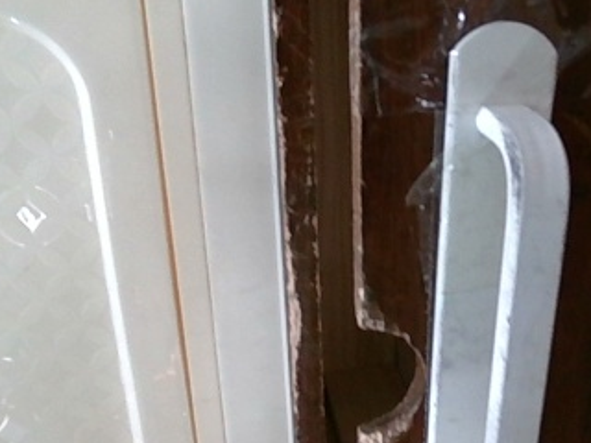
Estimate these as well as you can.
The estimated depth of the surface at x=144, y=37 from the camera is 251 mm.
The surface at x=45, y=104 is at a depth of 262 mm.
Relative to the camera, the surface at x=396, y=432 sits at a depth of 230 mm.
Seen from the camera, the surface at x=296, y=146 lies at a depth of 260 mm.
Comparing the surface at x=377, y=174 and the surface at x=93, y=124, the more distant object is the surface at x=93, y=124.
